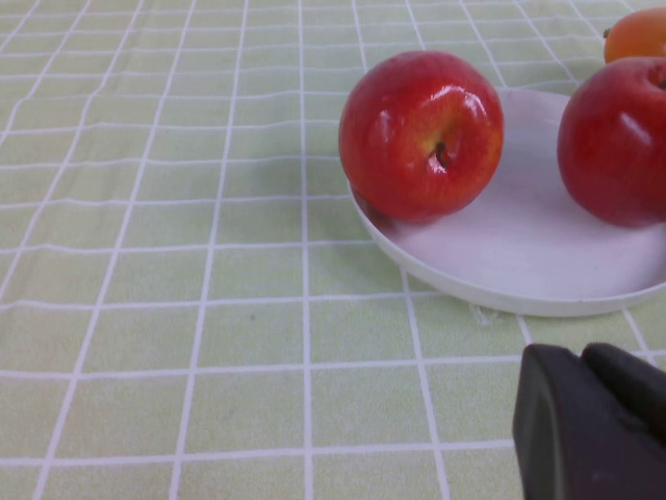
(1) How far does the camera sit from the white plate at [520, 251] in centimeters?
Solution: From the viewpoint of this photo, the white plate at [520, 251] is 31.4cm away.
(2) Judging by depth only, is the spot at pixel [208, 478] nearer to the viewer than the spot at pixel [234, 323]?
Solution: Yes
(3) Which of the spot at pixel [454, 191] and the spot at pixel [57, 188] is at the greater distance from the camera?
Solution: Comparing the spot at pixel [57, 188] and the spot at pixel [454, 191], the more distant object is the spot at pixel [57, 188].
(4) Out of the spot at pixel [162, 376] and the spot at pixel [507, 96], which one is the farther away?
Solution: In this photo, of the spot at pixel [162, 376] and the spot at pixel [507, 96], the more distant one is the spot at pixel [507, 96].
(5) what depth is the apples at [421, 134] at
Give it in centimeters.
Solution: Relative to the camera, the apples at [421, 134] sits at a depth of 28.2cm.
